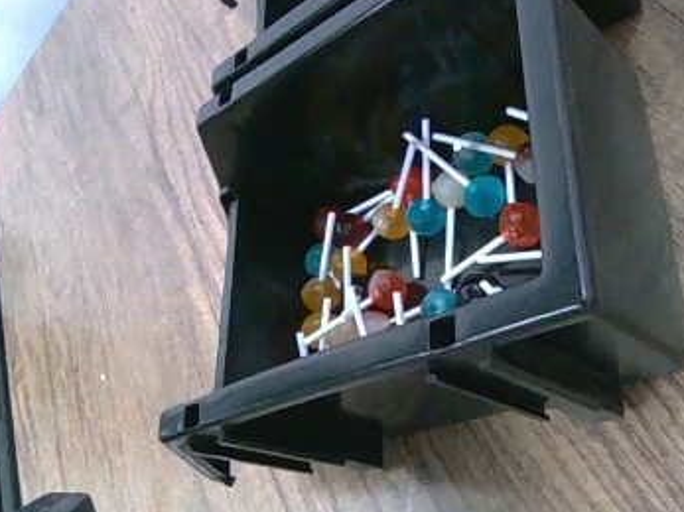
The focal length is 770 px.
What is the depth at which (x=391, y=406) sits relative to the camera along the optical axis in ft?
0.74

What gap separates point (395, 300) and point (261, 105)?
0.268 feet

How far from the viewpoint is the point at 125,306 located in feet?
1.45

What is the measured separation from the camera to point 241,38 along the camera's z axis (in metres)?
0.45

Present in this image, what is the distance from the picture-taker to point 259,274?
0.30 m

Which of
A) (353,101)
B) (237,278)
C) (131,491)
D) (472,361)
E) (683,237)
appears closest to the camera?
(472,361)

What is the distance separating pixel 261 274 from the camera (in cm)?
30.1

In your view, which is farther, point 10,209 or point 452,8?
point 10,209

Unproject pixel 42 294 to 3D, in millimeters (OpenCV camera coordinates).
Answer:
(-198, 26, 529)

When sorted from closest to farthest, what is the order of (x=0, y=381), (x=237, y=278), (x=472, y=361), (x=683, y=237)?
(x=472, y=361) < (x=683, y=237) < (x=237, y=278) < (x=0, y=381)

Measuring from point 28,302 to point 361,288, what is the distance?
338 millimetres

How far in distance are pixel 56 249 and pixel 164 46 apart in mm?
156

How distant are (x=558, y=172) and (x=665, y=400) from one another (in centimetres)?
8.7

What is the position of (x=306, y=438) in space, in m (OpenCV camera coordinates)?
(-0.010, 0.054, 0.229)

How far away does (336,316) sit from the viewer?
0.30m

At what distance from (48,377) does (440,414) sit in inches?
12.76

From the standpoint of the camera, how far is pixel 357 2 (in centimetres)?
23.1

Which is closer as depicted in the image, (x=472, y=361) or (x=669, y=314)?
(x=472, y=361)

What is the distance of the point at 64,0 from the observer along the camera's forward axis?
0.77 meters

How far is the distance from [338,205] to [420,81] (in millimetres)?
79

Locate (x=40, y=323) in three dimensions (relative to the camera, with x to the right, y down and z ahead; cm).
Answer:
(-19.4, 4.4, 51.6)

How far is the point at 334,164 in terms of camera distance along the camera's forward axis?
29.8 centimetres

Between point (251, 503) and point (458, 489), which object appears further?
point (251, 503)
